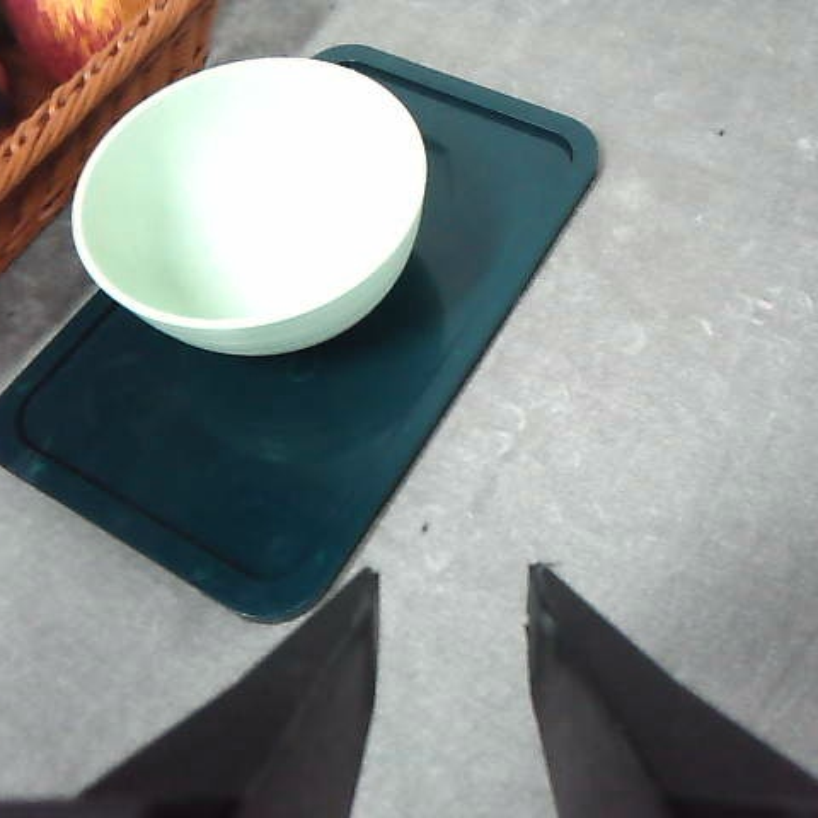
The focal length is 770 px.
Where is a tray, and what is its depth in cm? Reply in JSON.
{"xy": [244, 472], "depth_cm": 30.0}
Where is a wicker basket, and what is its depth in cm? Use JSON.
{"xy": [5, 183], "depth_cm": 30.5}
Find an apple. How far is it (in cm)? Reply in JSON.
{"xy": [58, 33], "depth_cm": 34.9}
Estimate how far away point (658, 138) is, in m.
0.373
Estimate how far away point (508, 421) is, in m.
0.309
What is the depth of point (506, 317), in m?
0.331
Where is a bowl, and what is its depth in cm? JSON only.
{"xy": [249, 205], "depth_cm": 34.3}
